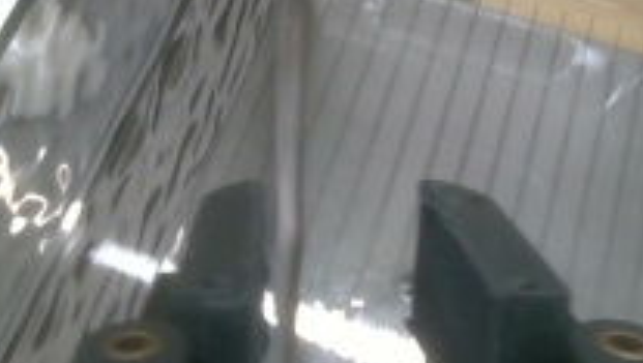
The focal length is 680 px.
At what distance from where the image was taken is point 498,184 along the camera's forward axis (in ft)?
0.74

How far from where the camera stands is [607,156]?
23.1cm

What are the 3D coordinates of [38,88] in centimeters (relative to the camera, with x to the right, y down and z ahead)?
(-7.2, -2.4, 16.7)

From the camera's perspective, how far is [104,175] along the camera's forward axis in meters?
0.14

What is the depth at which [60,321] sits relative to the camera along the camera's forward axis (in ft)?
0.47

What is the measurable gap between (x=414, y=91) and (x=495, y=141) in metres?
0.03

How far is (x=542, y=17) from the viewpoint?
25.0 centimetres

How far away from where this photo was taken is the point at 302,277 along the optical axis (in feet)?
0.68

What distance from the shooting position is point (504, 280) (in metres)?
0.07

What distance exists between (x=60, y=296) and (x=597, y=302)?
0.16 meters

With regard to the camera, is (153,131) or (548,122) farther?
(548,122)

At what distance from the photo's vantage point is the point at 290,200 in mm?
217

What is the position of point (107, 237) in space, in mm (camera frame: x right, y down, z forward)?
(-51, 13, 158)

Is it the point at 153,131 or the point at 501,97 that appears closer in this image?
the point at 153,131

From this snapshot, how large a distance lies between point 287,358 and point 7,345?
0.298 feet

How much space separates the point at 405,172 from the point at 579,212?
2.26 inches

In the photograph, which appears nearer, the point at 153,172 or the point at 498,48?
the point at 153,172

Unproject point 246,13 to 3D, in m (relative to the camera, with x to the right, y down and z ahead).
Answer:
(-0.024, -0.053, 0.214)

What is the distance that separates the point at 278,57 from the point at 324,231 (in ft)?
0.21

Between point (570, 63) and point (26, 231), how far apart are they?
0.618ft

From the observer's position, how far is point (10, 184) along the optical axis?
6.66 inches

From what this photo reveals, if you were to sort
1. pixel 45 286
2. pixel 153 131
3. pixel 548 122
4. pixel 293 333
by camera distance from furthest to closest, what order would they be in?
pixel 548 122 → pixel 293 333 → pixel 153 131 → pixel 45 286

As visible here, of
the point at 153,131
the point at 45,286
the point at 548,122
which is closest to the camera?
the point at 45,286
